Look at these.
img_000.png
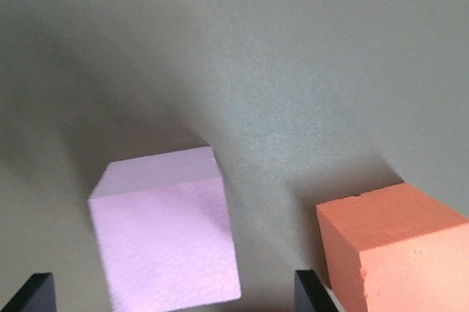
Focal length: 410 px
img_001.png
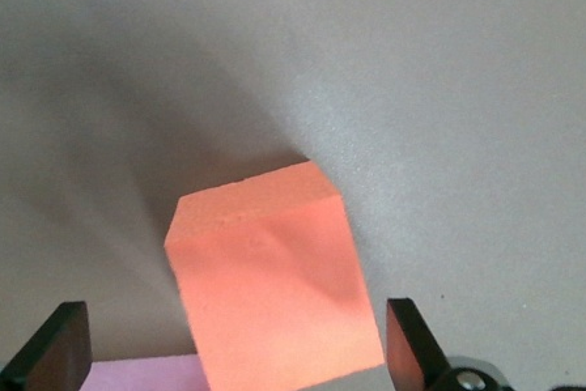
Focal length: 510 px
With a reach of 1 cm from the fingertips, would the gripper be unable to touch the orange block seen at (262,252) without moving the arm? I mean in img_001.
Yes
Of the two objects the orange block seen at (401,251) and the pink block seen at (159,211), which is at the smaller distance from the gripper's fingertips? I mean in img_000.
The pink block
